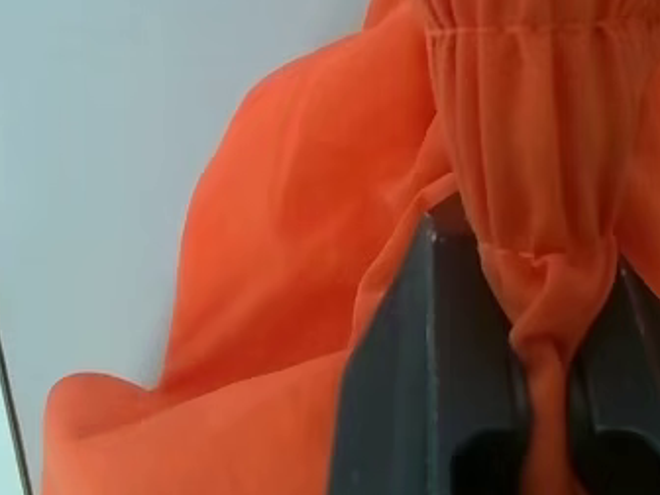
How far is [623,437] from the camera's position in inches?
2.39

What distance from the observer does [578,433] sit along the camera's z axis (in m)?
0.063

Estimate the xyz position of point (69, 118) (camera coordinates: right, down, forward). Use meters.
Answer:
(-0.088, -0.044, 0.271)

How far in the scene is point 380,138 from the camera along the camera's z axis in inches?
4.61

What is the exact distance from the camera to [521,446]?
0.062m

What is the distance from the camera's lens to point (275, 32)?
0.778ft

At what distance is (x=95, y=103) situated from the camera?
0.267 metres

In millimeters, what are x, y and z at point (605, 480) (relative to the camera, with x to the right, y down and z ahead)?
(23, 19, 63)

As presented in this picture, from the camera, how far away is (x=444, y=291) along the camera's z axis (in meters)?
0.068

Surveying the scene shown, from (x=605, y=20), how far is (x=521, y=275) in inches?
0.89

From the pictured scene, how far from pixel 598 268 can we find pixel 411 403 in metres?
0.020

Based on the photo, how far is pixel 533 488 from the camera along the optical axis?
0.065 m

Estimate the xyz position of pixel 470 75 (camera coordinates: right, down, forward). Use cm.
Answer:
(1.1, -1.4, 6.1)

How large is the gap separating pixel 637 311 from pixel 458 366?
17 mm

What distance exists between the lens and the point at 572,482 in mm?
65
